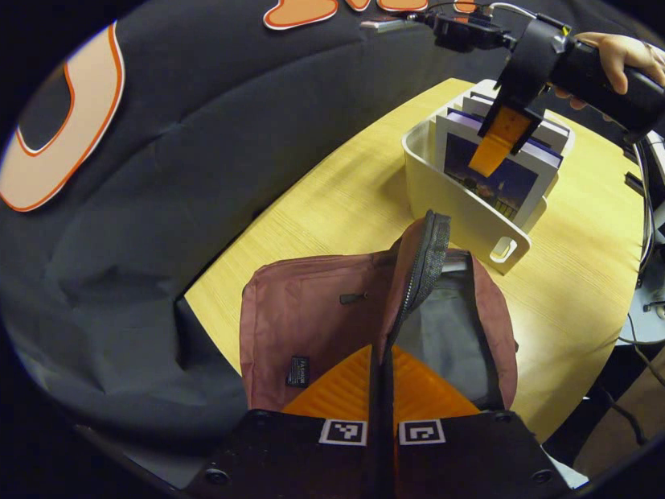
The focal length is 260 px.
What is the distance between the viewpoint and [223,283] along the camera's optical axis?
0.522m

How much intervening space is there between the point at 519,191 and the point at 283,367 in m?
0.418

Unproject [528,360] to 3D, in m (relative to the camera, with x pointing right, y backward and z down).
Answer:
(0.306, -0.288, 0.208)

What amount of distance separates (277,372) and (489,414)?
32.9cm

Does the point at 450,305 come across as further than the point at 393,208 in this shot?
No

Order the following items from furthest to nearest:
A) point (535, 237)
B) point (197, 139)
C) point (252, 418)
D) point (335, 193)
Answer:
1. point (335, 193)
2. point (535, 237)
3. point (197, 139)
4. point (252, 418)

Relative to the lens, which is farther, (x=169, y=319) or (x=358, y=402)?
(x=169, y=319)

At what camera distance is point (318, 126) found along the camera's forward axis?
1.572 feet

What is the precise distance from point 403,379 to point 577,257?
50.1cm

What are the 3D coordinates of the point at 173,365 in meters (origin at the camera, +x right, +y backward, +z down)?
(-0.311, -0.370, 0.242)

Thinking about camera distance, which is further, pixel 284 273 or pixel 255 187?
pixel 255 187

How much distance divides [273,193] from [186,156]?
249 millimetres

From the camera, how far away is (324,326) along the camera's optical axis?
347 millimetres

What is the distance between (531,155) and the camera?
20.0 centimetres

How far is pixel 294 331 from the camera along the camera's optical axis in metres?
0.352

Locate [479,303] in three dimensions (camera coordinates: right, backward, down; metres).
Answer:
(0.203, -0.309, 0.087)

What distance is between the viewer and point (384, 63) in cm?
41.0

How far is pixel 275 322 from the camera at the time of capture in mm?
360

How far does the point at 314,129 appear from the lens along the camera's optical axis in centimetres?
47.9

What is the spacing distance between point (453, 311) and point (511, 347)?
0.109 m

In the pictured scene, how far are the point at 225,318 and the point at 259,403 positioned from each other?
0.747 feet

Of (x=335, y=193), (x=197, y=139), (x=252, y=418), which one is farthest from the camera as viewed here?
(x=335, y=193)

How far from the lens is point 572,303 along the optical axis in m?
0.300
